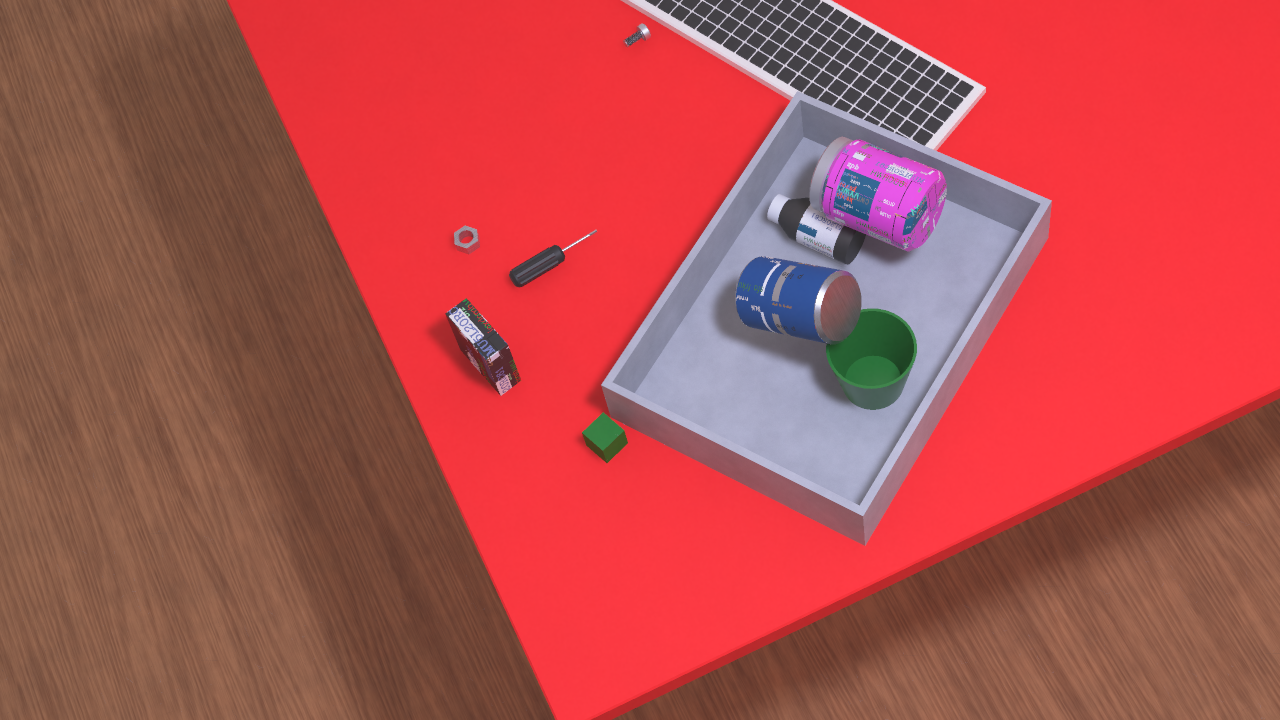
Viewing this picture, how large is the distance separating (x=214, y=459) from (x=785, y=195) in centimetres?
114.7

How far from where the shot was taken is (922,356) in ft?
7.201

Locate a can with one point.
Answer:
(798, 299)

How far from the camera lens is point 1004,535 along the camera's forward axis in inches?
113.57

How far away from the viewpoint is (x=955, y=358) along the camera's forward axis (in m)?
2.109

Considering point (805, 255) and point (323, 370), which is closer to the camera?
point (805, 255)

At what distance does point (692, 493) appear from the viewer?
2158 millimetres

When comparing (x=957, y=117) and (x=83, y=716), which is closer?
(x=957, y=117)

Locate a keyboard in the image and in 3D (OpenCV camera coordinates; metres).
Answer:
(827, 60), at (0.208, -0.333, 2.362)

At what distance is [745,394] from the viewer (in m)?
2.199

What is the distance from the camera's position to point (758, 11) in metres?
2.404

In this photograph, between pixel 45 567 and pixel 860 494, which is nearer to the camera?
pixel 860 494

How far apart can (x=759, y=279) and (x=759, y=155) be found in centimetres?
18.5

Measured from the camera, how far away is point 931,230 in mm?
2195

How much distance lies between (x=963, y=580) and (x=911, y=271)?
2.452 feet

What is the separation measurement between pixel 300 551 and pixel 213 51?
2.969 feet

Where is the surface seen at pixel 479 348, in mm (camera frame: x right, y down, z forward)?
(-164, -12, 2170)

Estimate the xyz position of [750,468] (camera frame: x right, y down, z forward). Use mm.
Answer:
(109, 108, 2105)

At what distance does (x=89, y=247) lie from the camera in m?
3.283
